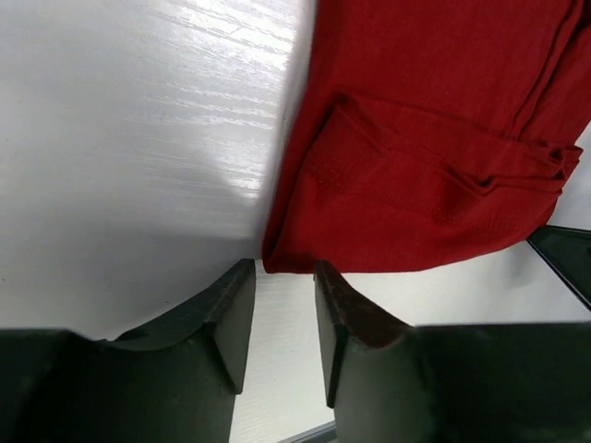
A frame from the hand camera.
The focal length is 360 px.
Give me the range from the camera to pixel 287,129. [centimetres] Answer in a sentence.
Relative to the camera, pixel 287,129 sits at a depth of 13.3 cm.
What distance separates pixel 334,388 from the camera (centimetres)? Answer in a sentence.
The distance between the lens and pixel 334,388 is 8.3 cm.
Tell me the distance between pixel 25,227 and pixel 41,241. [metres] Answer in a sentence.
The 3D distance between pixel 25,227 and pixel 41,241 comes to 0.006 m.
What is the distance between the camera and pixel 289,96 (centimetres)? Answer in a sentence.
In camera coordinates, pixel 289,96 has a depth of 12.7 cm.
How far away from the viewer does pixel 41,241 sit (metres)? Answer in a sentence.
Relative to the camera, pixel 41,241 sits at a depth of 0.104 m.
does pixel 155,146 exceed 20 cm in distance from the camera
no
